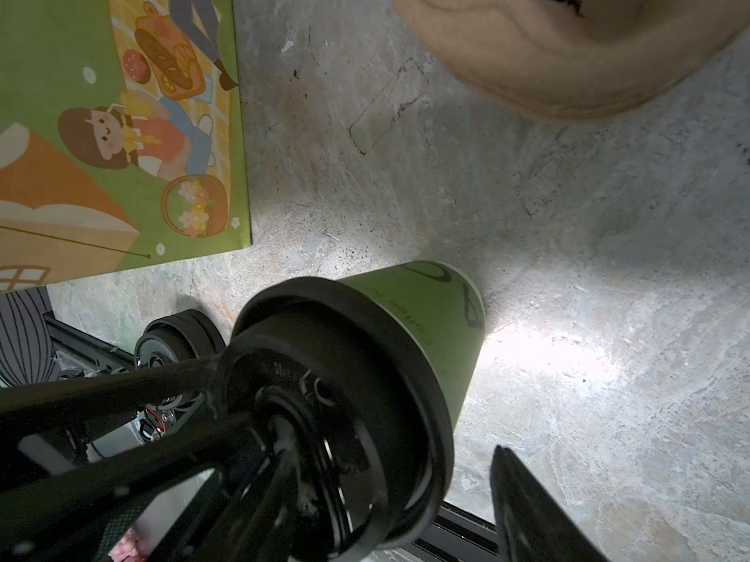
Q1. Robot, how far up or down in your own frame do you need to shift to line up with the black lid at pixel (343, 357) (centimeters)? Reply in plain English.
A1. Target offset 2.9cm up.

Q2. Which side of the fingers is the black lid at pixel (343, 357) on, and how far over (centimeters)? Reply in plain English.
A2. Looks like 1.3cm left.

